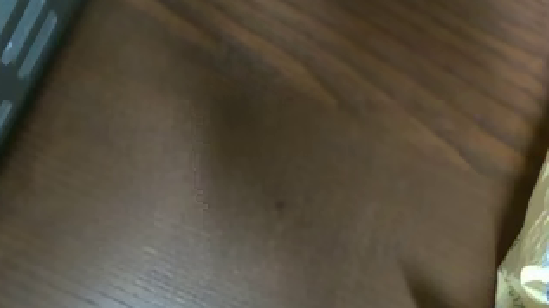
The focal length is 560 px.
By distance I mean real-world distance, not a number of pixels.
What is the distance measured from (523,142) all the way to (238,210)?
0.493 ft

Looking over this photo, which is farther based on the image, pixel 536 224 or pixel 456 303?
pixel 456 303

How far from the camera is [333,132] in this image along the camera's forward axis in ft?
0.898

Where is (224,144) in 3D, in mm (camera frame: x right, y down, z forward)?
(-23, -4, 269)

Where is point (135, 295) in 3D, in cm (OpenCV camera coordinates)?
(-6.2, 6.4, 25.7)

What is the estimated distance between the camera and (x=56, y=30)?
22.8cm

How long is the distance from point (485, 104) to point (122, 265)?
0.637ft

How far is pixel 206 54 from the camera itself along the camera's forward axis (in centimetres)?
27.3

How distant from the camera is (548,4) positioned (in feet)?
0.958

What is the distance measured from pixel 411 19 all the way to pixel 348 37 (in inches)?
1.34

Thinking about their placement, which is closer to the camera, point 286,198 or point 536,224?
point 536,224

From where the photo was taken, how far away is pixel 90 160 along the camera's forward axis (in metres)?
0.263

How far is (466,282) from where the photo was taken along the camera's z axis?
0.270 metres

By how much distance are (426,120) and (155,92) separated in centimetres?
13.2

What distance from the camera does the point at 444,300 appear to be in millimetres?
268

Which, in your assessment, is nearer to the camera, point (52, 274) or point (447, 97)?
point (52, 274)

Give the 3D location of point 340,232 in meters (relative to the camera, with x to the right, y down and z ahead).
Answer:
(0.032, 0.038, 0.268)

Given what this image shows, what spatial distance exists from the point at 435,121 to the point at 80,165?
0.558 ft

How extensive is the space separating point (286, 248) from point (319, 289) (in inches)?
1.00

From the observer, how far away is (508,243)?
27.4 cm

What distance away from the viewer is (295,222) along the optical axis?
0.267 m
